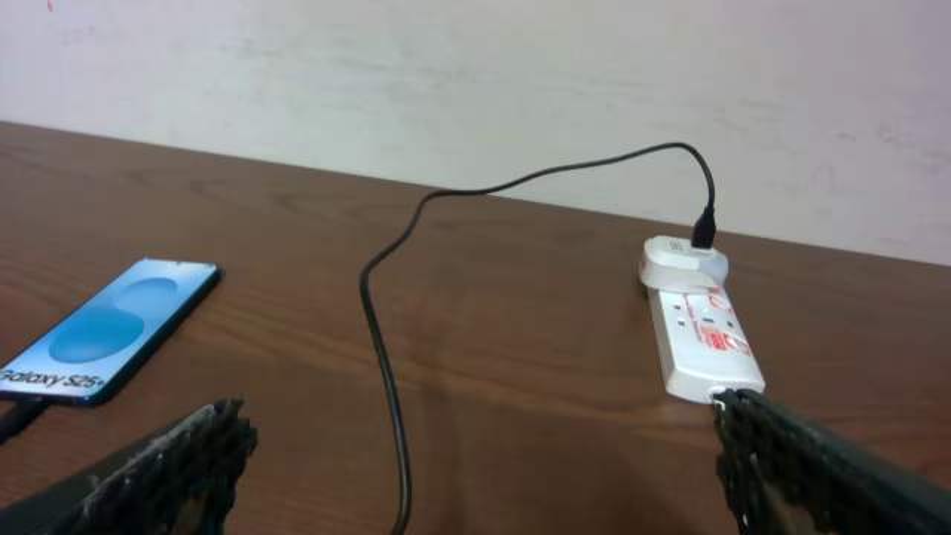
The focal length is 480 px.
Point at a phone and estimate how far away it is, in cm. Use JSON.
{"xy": [78, 364], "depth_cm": 31.1}
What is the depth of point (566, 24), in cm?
51.9
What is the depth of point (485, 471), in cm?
27.7
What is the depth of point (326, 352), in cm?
35.4
